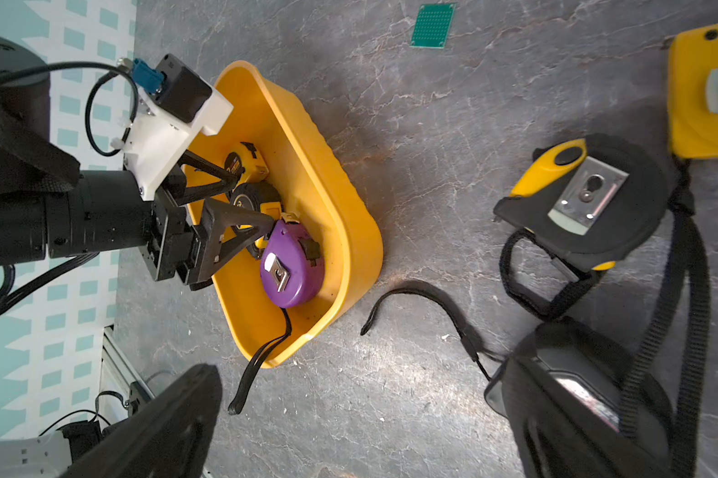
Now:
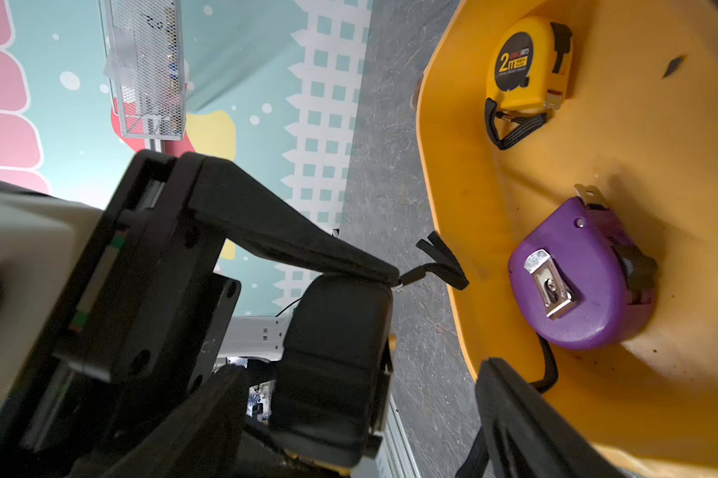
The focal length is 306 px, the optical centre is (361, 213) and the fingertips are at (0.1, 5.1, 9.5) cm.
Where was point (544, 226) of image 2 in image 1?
[270, 240]
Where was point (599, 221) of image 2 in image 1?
[292, 229]
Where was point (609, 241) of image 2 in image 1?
[297, 238]
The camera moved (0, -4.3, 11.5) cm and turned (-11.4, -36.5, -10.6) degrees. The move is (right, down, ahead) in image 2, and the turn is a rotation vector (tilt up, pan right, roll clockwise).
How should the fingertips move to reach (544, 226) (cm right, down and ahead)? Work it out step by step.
In image 1: (270, 240)
Lens distortion: small
Without the rotation = (270, 240) rotated by (11.4, 36.5, 10.6) degrees = (474, 178)
Parallax in x = 474 - 544 = -70 px
Pixels from centre = 474 - 361 = 113 px
Depth = (focal length * move right - pixels from centre * move ahead) / parallax = (306 * 0 - 113 * 11.5) / (-70) = (0 - 1299.5) / (-70) = -1299.5 / (-70) = 18.6 cm
Right of the camera = (x - centre x) * depth / focal length = (544 - 361) * 18.6 / 306 = 11.1 cm
Down from the camera = (y - centre y) * depth / focal length = (226 - 213) * 18.6 / 306 = 0.8 cm
From the fingertips = (right, down, depth) - fingertips = (11.1, 0.8, 18.6) - (0.1, 5.1, 9.5) = (11.0, -4.3, 9.1) cm
Would closing now pinch that exact spot? no
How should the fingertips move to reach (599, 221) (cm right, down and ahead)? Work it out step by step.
In image 1: (292, 229)
Lens distortion: small
Without the rotation = (292, 229) rotated by (11.4, 36.5, 10.6) degrees = (500, 171)
Parallax in x = 500 - 599 = -99 px
Pixels from centre = 500 - 361 = 139 px
Depth = (focal length * move right - pixels from centre * move ahead) / parallax = (306 * 0 - 139 * 11.5) / (-99) = (0 - 1598.5) / (-99) = -1598.5 / (-99) = 16.1 cm
Right of the camera = (x - centre x) * depth / focal length = (599 - 361) * 16.1 / 306 = 12.5 cm
Down from the camera = (y - centre y) * depth / focal length = (221 - 213) * 16.1 / 306 = 0.4 cm
From the fingertips = (right, down, depth) - fingertips = (12.5, 0.4, 16.1) - (0.1, 5.1, 9.5) = (12.4, -4.7, 6.6) cm
Would closing now pinch that exact spot? no
